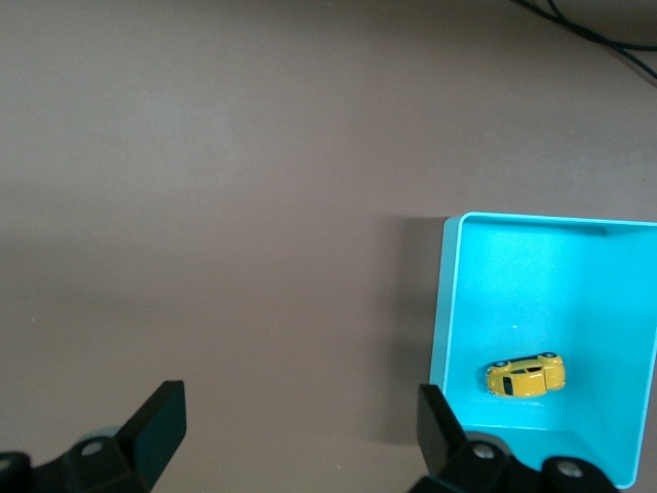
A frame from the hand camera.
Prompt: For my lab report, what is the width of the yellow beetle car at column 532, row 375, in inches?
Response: about 2.0 in

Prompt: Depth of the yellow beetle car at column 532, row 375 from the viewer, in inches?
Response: about 20.8 in

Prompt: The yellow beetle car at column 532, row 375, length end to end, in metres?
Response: about 0.105 m

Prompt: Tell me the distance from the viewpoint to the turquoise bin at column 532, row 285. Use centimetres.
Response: about 54.9 cm

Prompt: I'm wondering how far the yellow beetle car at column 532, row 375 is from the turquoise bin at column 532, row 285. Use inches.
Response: about 4.8 in

